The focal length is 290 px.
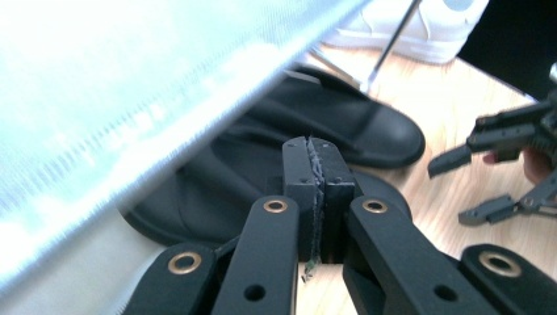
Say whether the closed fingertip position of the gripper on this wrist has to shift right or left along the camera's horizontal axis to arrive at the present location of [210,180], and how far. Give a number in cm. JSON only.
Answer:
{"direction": "left", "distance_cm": 7.1}

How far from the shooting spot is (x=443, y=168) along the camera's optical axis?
268 mm

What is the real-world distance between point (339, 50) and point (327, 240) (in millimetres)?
401

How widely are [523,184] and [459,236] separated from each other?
131 millimetres

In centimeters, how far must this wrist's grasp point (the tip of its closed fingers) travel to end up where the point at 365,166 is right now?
20.2

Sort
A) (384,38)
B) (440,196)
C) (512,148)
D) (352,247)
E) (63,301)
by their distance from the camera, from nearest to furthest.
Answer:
(352,247)
(63,301)
(512,148)
(440,196)
(384,38)

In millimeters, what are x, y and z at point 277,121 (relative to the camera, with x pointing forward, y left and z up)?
(302, 1, 38)

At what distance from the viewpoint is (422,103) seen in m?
0.398

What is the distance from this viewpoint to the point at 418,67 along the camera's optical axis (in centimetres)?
43.4

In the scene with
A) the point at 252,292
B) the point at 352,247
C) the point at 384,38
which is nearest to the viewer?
the point at 252,292

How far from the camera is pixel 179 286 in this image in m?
0.052

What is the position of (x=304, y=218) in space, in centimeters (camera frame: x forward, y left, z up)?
(8.2, -0.7, -1.8)

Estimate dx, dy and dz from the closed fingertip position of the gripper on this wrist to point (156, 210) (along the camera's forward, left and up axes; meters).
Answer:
(0.127, 0.112, -0.037)

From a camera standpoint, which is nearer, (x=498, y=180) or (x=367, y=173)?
(x=367, y=173)

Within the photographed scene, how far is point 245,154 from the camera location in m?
0.279

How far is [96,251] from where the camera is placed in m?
0.247

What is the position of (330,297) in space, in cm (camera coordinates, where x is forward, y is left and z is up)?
(26.0, -4.7, -12.8)

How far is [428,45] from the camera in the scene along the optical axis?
0.412 metres

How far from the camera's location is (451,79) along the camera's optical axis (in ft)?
1.412

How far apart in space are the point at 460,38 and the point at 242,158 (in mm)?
362

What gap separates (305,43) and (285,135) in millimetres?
168

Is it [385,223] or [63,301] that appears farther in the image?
[63,301]

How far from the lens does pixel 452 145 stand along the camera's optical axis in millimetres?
368

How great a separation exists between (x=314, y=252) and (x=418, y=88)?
0.399 meters

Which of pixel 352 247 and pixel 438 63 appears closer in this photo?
pixel 352 247

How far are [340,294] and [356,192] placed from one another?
0.711ft

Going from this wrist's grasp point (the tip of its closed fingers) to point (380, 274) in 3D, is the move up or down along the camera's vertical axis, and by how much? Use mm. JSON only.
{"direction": "down", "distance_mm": 17}
